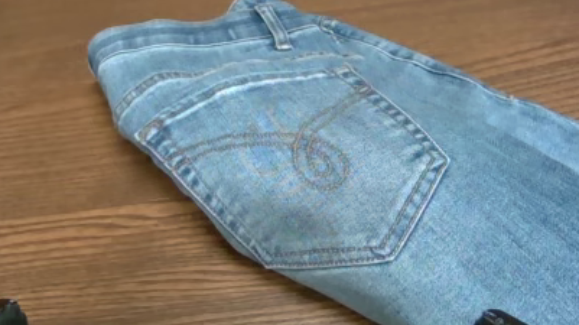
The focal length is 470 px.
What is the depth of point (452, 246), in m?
0.201
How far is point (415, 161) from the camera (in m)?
0.227
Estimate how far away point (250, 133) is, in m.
0.255
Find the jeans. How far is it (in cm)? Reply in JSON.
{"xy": [402, 187], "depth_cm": 21.9}
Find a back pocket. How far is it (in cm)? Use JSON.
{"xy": [302, 159], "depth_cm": 23.7}
